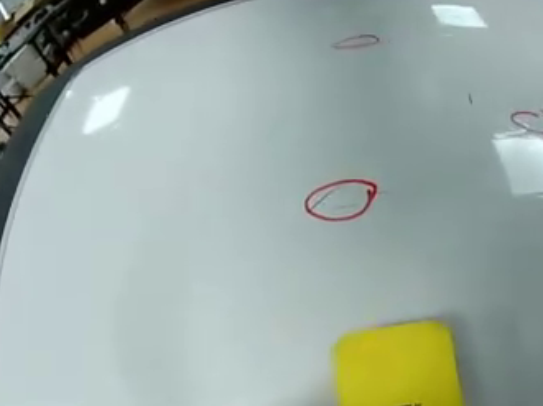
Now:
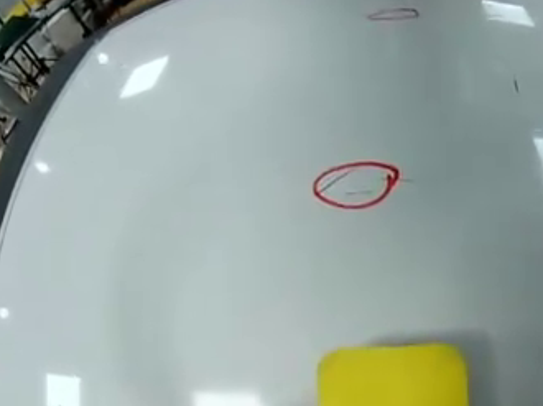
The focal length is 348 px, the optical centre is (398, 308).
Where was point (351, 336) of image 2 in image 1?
[352, 326]
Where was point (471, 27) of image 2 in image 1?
[428, 45]
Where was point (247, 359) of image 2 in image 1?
[264, 356]
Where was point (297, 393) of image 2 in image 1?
[311, 380]
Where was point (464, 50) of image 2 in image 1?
[425, 69]
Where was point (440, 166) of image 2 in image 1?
[412, 177]
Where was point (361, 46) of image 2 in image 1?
[333, 73]
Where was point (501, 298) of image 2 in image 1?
[474, 283]
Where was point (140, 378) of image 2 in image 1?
[164, 387]
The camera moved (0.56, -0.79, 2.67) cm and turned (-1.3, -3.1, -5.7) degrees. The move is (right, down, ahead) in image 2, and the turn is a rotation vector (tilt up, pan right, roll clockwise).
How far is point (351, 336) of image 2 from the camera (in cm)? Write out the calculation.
Match in image 1: (352, 326)
Lens distortion: small
Without the rotation = (352, 326) rotated by (1.3, 3.1, 5.7) degrees = (370, 314)
Shift in y = 314 - 336 = -22 px
Pixels from centre = 314 - 308 = 6 px
Depth = (focal length * move down - pixels from centre * move ahead) / shift = (348 * (-0.79) - 6 * 2.67) / (-22) = (-274.92 - 16.02) / (-22) = -290.94 / (-22) = 13.2 cm
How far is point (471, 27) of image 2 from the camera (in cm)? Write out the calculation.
Match in image 1: (428, 45)
Lens distortion: too large to triangulate
Estimated depth ~ 18.4 cm
